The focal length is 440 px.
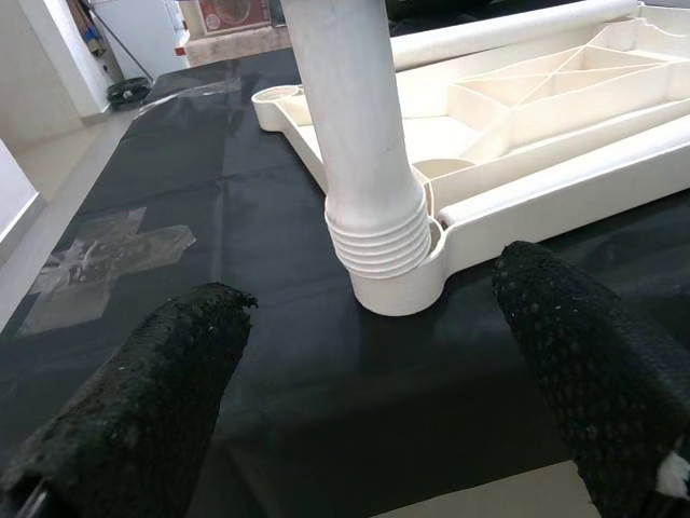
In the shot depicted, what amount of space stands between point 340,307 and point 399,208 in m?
0.082

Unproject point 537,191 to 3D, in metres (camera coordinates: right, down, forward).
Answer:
(0.114, -0.039, 0.260)

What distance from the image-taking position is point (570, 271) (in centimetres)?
8.3

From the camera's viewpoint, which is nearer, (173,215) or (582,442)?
(582,442)

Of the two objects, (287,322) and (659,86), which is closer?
(287,322)

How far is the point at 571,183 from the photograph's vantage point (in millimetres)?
261

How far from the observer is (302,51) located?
0.526ft

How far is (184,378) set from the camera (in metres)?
0.071

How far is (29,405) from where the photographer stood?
0.805 feet

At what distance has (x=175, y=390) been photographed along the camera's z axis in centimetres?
6.8

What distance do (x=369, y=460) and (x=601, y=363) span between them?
0.194 meters

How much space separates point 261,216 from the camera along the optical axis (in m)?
0.359

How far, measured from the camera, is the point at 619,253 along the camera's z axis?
0.837 feet

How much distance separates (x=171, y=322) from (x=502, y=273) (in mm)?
69

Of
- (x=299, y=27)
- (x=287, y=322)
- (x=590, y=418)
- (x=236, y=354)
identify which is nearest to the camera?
(x=590, y=418)

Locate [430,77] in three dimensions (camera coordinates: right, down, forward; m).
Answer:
(0.097, -0.204, 0.497)

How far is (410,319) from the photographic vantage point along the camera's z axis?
0.242 m

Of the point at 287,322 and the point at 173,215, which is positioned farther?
the point at 173,215

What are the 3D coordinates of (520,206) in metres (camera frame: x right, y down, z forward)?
(0.102, -0.030, 0.256)

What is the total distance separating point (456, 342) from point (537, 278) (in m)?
0.149

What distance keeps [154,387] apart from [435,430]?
0.643 ft

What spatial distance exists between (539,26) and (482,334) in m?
0.429

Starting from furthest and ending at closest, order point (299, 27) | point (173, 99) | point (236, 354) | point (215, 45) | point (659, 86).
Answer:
point (215, 45) → point (173, 99) → point (659, 86) → point (299, 27) → point (236, 354)
